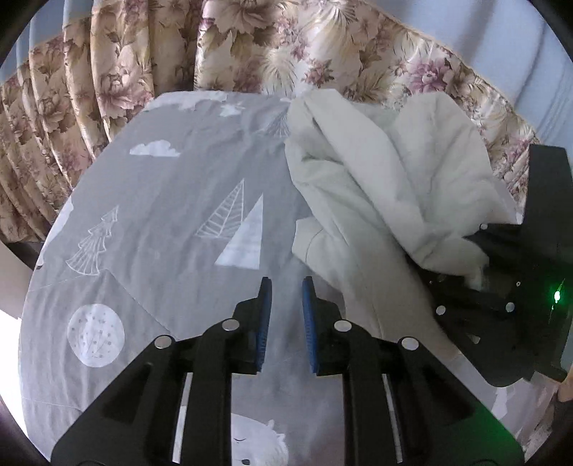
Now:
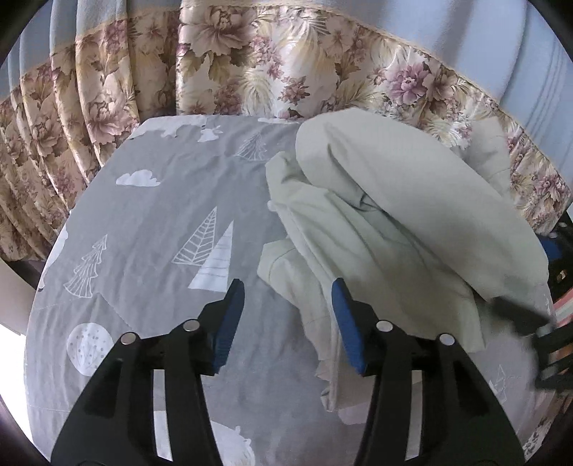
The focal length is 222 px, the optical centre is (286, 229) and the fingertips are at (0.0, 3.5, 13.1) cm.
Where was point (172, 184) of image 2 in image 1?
[192, 156]
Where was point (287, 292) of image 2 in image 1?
[325, 273]
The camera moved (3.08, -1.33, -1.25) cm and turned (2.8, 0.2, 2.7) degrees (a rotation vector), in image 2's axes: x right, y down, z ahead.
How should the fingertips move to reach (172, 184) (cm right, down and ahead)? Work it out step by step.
Match in image 1: (192, 156)
Lens distortion: too large to triangulate
Estimated depth ~ 25.1 cm
Right of the camera ~ -14.5 cm
Down from the camera ~ -5.8 cm
From the fingertips = (right, down, depth) - fingertips = (-14.5, -5.8, 25.1) - (0.0, 3.5, 13.1) = (-14.5, -9.3, 12.0) cm
Would closing now pinch that exact spot? no
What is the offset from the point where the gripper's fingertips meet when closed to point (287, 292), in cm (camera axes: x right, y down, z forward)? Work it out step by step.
Match in image 1: (325, 273)
Lens distortion: small
Without the rotation = (325, 273) rotated by (-2.8, -0.2, -2.7) degrees = (327, 282)
Parallax in x = 327 - 287 = 40 px
Pixels from centre = 327 - 286 = 41 px
Depth = (focal length * move right - pixels from centre * move ahead) / parallax = (222 * 3.08 - 41 * (-1.25)) / 40 = (683.76 - (-51.25)) / 40 = 735.01 / 40 = 18.4 cm
Right of the camera ~ 0.1 cm
Down from the camera ~ 5.4 cm
From the fingertips = (right, down, depth) - fingertips = (0.1, 5.4, 18.4) - (0.0, 3.5, 13.1) = (0.1, 1.9, 5.3) cm
Would closing now pinch that exact spot? no
